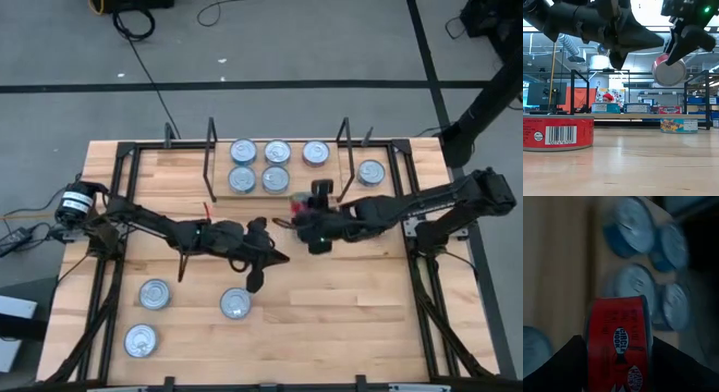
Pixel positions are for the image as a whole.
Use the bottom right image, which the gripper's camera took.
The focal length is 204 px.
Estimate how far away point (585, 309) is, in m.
0.31
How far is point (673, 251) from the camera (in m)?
0.35
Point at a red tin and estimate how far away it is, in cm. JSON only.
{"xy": [618, 365], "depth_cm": 8.4}
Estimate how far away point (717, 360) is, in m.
2.35
